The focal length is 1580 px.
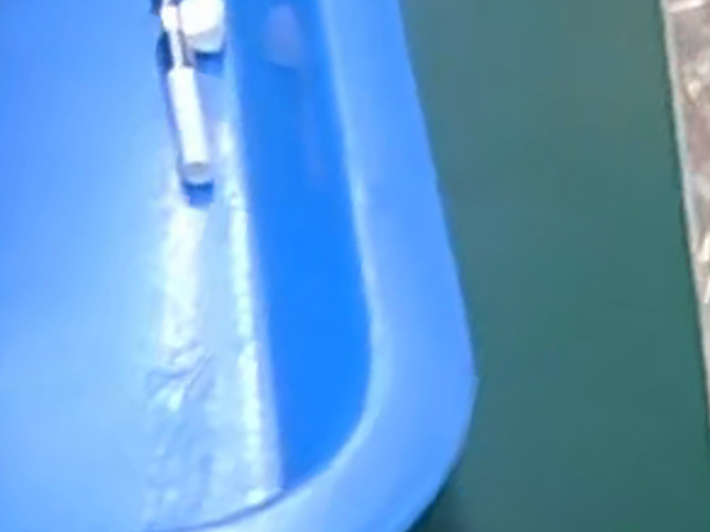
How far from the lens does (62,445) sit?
0.20 meters

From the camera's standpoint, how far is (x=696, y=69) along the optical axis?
0.96 meters

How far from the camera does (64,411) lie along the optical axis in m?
0.21

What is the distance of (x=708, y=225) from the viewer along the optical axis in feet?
1.87

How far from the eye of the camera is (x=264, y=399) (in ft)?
0.66

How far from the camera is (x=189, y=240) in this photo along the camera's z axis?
22.8 cm

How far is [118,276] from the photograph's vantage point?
225 mm

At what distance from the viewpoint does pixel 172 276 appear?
0.22 meters
